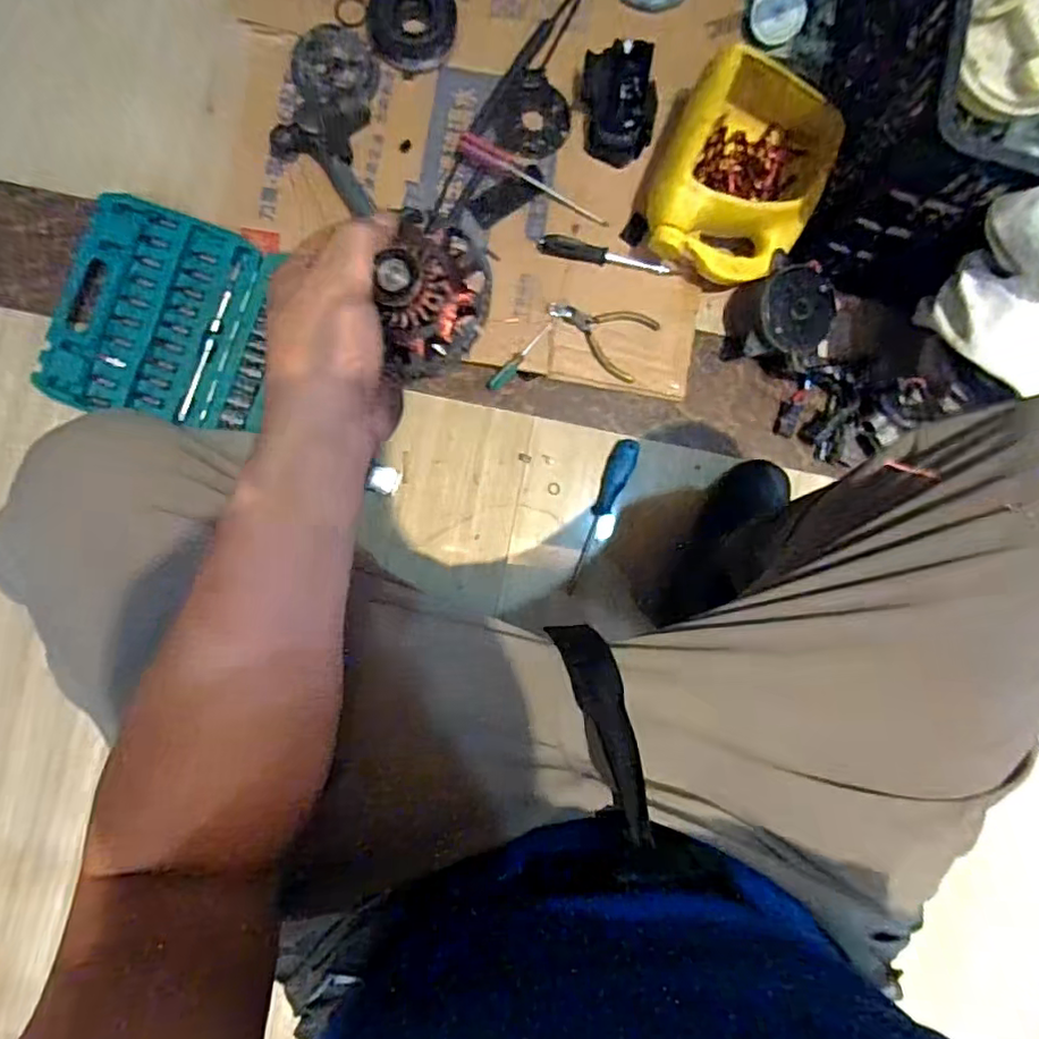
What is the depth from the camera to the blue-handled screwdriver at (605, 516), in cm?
78.7
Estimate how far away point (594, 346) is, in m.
0.79
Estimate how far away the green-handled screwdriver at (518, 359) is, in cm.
79.4
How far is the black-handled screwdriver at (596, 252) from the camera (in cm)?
77.7
